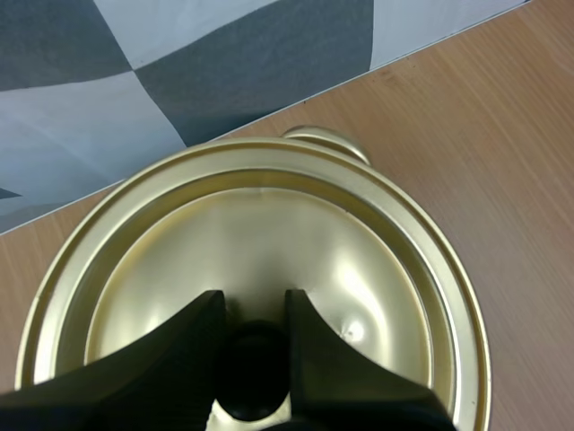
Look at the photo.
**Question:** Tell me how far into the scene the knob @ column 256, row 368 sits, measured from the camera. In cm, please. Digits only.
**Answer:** 11.4

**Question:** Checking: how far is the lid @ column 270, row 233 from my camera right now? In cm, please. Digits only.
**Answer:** 14.6

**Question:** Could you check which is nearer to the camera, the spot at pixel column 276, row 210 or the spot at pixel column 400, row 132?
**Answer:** spot at pixel column 276, row 210

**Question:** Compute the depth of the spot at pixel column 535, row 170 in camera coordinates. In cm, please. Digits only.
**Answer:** 25.7

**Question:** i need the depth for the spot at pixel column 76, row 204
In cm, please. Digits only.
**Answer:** 24.1

